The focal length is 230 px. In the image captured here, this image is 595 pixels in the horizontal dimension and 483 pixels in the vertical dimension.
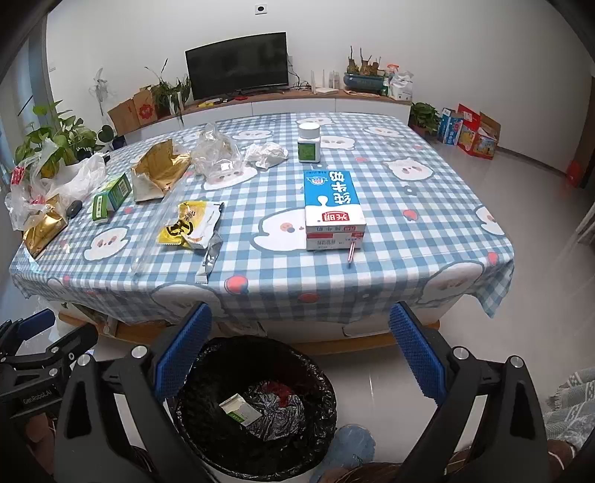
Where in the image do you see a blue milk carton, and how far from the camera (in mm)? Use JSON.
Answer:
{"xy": [333, 210], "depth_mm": 252}

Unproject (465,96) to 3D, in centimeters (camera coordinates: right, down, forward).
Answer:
(152.1, -136.9, 141.8)

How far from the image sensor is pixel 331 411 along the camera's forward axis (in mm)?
294

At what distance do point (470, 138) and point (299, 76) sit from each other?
154.4 centimetres

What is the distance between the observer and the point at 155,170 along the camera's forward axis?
1.213 ft

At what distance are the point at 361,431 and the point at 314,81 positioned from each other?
1.924 m

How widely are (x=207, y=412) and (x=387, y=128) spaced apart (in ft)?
2.719

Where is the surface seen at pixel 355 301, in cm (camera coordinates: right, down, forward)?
(6.1, 7.0, 25.7)

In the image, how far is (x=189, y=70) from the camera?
1.162m

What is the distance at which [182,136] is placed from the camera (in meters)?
0.584

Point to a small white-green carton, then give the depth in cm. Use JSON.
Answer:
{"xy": [240, 409], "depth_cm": 42.8}

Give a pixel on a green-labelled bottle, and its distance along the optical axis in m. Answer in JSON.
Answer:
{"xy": [309, 143], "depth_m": 0.376}

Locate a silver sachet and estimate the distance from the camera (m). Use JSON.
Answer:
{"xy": [210, 256], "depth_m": 0.259}

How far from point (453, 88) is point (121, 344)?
9.187 ft

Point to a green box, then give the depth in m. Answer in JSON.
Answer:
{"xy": [112, 197], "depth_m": 0.325}

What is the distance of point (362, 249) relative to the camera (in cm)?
26.6

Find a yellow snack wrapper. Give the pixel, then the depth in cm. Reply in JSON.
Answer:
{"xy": [192, 225], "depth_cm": 29.4}

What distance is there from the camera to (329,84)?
4.695 ft

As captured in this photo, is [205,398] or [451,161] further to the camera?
[451,161]

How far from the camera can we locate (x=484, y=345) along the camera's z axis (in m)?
0.555

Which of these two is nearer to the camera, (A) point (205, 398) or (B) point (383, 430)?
(A) point (205, 398)

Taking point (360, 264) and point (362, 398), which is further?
point (362, 398)

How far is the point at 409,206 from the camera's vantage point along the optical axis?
319 mm
